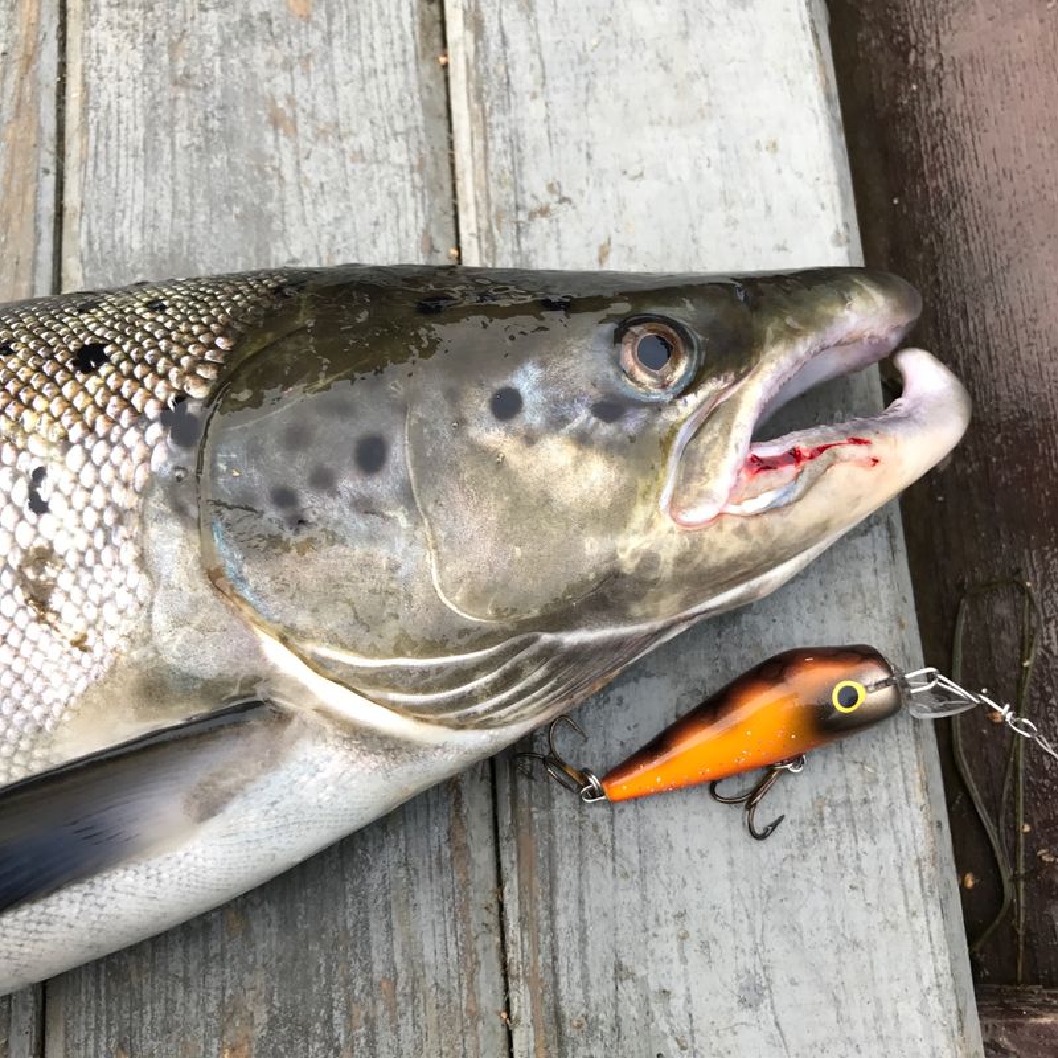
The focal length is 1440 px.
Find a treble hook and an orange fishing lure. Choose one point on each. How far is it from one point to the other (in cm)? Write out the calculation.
Treble hook: at (759, 795), depth ≈ 38.7 cm
Orange fishing lure: at (753, 728), depth ≈ 37.5 cm
Gap in the image plane ≈ 2.0 cm
Depth gap = 38.7 − 37.5 = 1.2 cm
Straight-line distance = √(gap in the image plane² + depth gap²) = √(2.0² + 1.2²) = 2.3 cm
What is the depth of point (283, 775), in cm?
34.3
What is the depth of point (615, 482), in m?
0.327
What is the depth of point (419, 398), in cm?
33.2
